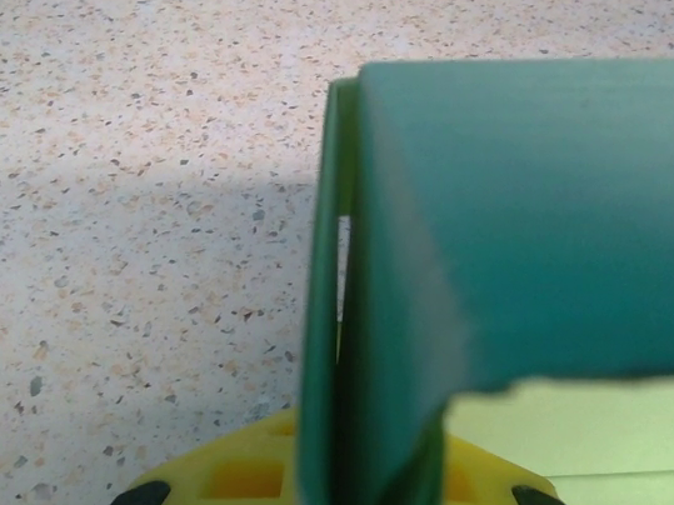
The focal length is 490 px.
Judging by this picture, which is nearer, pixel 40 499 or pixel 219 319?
pixel 40 499

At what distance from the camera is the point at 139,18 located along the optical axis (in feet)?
0.772

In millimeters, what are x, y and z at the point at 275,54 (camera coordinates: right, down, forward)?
(-29, -92, 226)

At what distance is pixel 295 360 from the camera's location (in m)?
0.144

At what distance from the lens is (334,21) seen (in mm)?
244

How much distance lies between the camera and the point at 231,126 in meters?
0.197

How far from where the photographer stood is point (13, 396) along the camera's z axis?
0.435ft

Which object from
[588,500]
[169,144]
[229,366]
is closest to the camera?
[588,500]

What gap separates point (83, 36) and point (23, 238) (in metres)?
0.115

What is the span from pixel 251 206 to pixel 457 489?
12.9 centimetres

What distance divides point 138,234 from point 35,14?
149 mm

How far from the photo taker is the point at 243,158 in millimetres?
188

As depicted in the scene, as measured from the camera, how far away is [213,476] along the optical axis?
6.5cm

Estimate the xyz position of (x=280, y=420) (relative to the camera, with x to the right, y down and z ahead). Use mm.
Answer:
(-9, 28, 81)

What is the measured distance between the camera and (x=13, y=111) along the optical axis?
0.636 ft

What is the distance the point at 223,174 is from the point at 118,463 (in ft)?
0.338

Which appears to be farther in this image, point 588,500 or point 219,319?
point 219,319

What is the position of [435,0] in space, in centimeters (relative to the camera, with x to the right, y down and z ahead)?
(5.3, -13.6, 26.2)

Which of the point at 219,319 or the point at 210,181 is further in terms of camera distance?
the point at 210,181

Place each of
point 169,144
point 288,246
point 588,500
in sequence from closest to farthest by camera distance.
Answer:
point 588,500
point 288,246
point 169,144

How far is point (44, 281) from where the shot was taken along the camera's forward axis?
15.3 cm

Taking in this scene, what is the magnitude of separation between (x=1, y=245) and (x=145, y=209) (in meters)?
0.047

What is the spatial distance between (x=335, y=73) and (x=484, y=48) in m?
0.078
